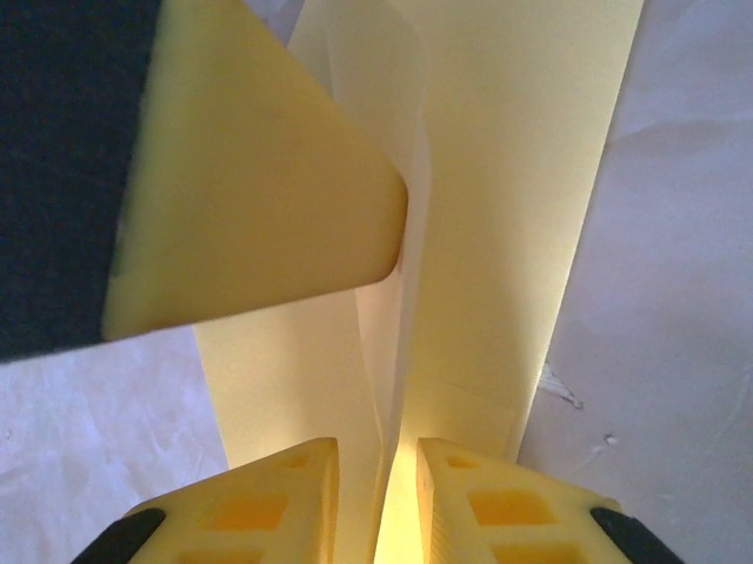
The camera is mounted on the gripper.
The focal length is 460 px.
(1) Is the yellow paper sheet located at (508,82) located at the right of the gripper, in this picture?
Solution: Yes
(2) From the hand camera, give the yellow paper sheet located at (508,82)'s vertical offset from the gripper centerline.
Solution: Up 6.9cm
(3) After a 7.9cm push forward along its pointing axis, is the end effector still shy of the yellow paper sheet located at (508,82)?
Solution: No
